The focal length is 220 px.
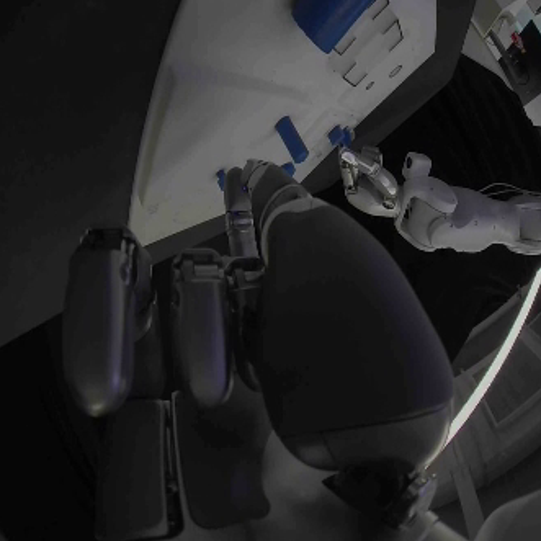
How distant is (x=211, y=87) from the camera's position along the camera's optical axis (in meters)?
0.11

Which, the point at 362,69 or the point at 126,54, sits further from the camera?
the point at 362,69

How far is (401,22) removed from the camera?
5.38 inches

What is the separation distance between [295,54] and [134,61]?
0.386 ft

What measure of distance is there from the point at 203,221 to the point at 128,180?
0.18 m

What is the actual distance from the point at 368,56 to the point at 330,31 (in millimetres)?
93

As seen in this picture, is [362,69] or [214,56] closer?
[214,56]

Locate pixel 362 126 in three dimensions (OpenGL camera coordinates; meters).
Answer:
(0.192, 0.238, -0.394)

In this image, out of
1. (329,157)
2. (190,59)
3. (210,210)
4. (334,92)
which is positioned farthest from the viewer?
(329,157)

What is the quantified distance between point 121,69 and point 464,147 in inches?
64.80

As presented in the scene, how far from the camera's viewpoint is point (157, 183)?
0.15 m

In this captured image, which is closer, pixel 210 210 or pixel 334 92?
pixel 334 92

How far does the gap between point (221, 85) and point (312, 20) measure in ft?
0.21

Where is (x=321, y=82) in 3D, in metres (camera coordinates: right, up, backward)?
(0.051, 0.153, -0.188)

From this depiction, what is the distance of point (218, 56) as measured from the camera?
0.11m

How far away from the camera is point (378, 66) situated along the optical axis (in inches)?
7.64

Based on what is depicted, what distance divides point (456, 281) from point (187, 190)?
50.41 inches

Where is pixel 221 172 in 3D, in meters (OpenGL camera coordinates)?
(-0.049, 0.076, -0.203)

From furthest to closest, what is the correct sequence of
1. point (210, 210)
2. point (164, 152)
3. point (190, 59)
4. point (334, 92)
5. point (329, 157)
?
point (329, 157)
point (210, 210)
point (334, 92)
point (164, 152)
point (190, 59)

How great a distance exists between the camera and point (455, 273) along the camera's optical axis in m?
0.91

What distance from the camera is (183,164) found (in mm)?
159

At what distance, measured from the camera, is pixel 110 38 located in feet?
0.21

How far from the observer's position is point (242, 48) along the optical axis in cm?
11.0
